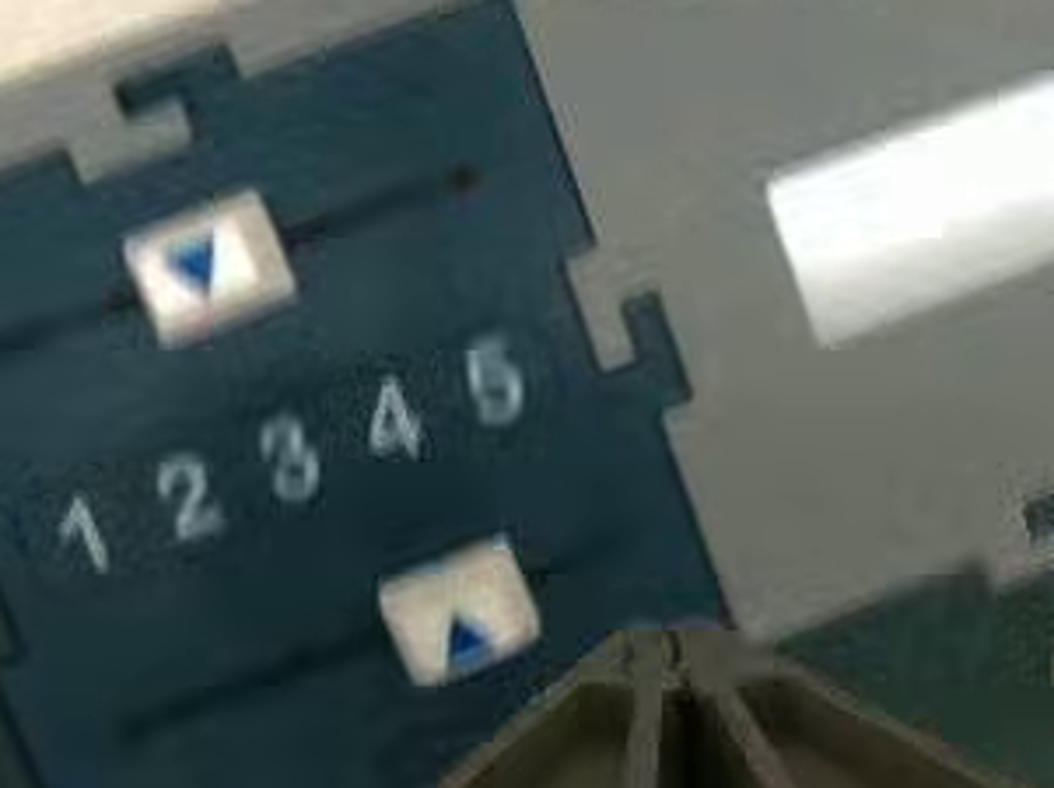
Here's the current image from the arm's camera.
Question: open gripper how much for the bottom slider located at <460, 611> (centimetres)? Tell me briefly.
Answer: Just about 2.0 centimeters.

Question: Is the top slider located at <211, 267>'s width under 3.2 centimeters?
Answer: Yes.

